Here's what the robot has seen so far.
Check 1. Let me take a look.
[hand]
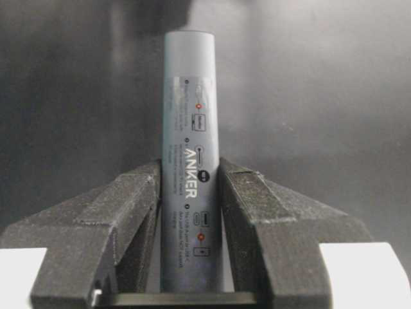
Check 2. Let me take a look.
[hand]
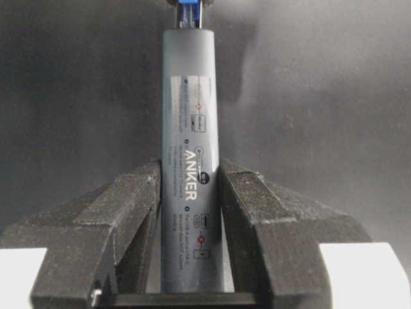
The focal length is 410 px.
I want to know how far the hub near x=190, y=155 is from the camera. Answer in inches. Around 5.8 in.
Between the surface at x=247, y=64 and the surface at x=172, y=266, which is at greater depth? The surface at x=247, y=64.
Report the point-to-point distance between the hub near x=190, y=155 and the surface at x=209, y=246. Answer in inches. Around 1.3 in.
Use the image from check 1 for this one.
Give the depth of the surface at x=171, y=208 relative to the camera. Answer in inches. Around 5.7 in.
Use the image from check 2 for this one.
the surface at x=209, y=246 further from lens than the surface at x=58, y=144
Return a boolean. False
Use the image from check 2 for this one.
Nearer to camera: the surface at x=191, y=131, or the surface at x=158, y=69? The surface at x=191, y=131.
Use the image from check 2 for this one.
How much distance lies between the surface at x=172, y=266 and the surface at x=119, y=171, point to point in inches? Around 2.5 in.
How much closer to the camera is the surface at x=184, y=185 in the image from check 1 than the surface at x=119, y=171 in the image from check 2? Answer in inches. 1.8 in.
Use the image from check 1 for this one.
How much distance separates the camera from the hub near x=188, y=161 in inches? Around 5.7 in.
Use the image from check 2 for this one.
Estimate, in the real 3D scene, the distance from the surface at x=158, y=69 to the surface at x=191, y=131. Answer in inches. Around 2.0 in.
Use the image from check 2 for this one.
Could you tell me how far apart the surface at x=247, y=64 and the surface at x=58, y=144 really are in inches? Around 3.8 in.
